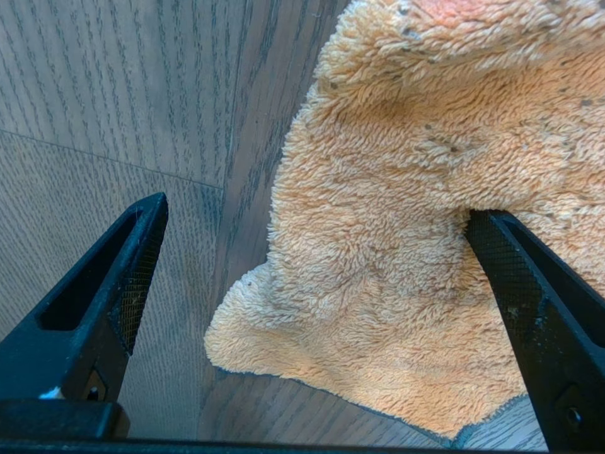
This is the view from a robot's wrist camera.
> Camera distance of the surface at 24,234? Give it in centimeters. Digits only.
19.5
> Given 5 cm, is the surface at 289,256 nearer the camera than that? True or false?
false
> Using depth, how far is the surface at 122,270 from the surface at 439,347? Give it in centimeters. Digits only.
12.3
